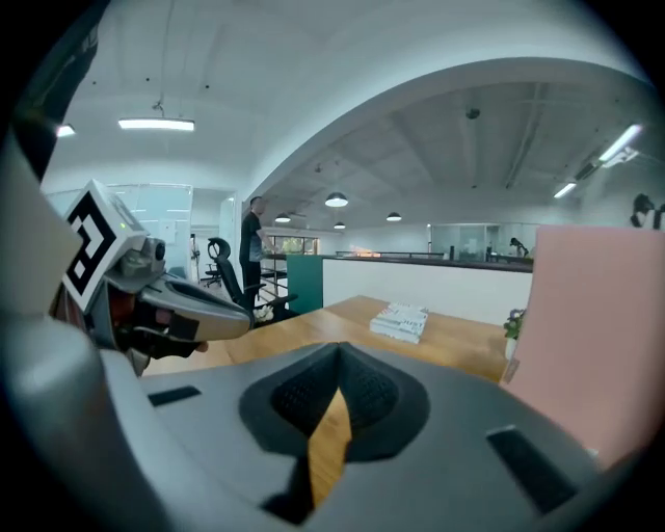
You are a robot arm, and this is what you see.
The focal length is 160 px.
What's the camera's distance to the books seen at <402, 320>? 0.52 meters
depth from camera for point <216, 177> 2.49 meters
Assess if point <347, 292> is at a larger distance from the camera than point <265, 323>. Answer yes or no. no
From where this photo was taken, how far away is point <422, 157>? 3.43 meters
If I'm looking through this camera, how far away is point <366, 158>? 3.70 meters
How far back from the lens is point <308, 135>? 1.29 meters
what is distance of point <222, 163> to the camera 2.52 meters
